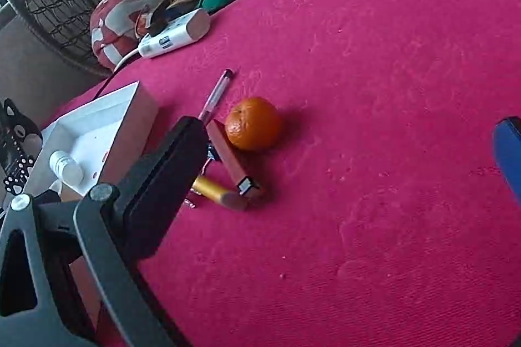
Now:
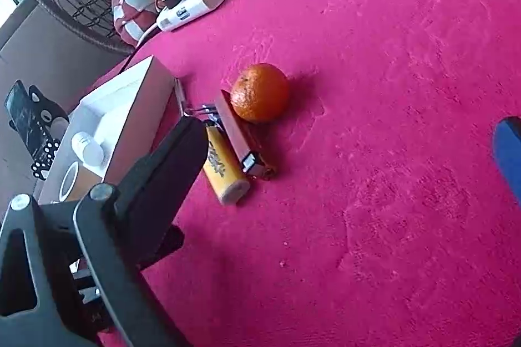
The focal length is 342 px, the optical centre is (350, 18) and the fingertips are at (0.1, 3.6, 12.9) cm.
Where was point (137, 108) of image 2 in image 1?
[125, 129]
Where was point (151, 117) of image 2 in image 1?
[137, 140]
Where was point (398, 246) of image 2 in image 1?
[391, 253]
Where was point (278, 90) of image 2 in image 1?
[271, 121]
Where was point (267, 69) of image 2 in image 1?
[259, 101]
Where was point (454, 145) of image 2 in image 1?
[438, 168]
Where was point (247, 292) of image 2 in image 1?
[246, 301]
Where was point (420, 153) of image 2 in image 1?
[407, 175]
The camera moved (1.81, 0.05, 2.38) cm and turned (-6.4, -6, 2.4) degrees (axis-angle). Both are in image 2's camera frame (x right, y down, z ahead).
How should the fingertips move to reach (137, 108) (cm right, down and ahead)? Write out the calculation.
In image 1: (125, 129)
Lens distortion: too large to triangulate
Estimated depth ≈ 27.9 cm
Right of the camera ≈ -20.8 cm
Down from the camera ≈ 8.8 cm
Offset = (right, down, depth) − fingertips = (-20.8, 8.8, 27.9) − (0.1, 3.6, 12.9) = (-20.9, 5.2, 15.0) cm
Is that point where the fingertips would close? no
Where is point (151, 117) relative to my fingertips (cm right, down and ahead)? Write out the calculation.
In image 1: (137, 140)
Lens distortion: too large to triangulate
Estimated depth ≈ 29.4 cm
Right of the camera ≈ -20.2 cm
Down from the camera ≈ 10.1 cm
Offset = (right, down, depth) − fingertips = (-20.2, 10.1, 29.4) − (0.1, 3.6, 12.9) = (-20.3, 6.5, 16.5) cm
Is that point where the fingertips would close? no
